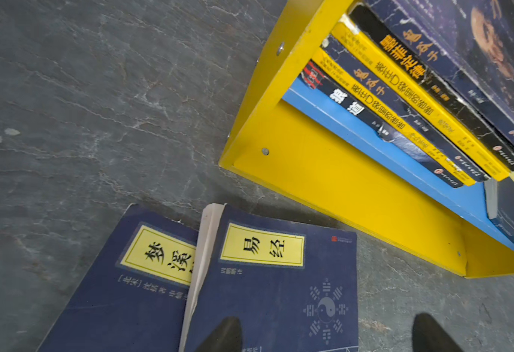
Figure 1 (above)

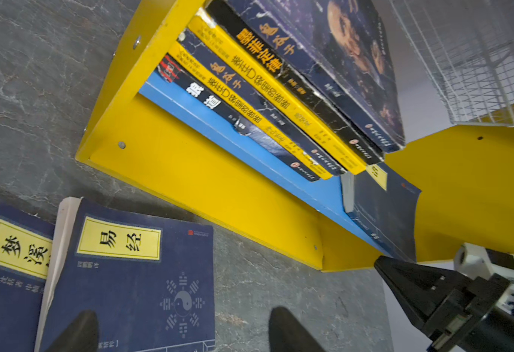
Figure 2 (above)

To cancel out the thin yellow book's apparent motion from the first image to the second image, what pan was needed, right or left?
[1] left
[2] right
[1] left
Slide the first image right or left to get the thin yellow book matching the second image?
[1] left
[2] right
[1] left
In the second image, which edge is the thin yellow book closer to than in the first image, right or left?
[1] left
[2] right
[1] left
